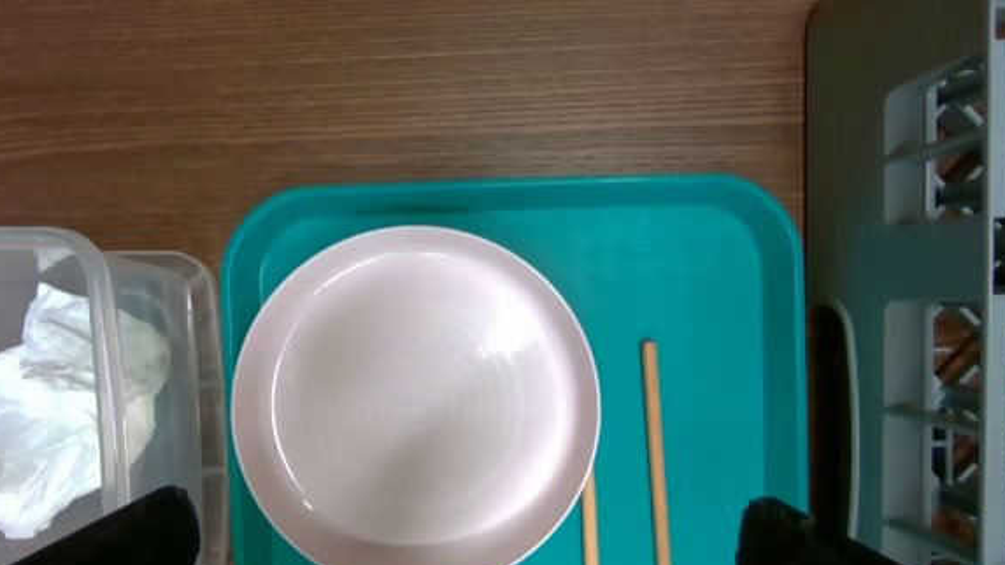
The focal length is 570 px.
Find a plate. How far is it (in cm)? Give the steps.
Pixel: (416, 400)
Edges: (232, 408), (598, 408)
Size in the image = 598 - 232 = 366 px
Actual size ≈ 18.5 cm
Distance = focal length * actual size / size in the image = 570 * 18.5 / 366 = 28.8 cm
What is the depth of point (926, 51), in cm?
23.5
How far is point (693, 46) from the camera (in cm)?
30.8
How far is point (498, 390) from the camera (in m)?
0.30
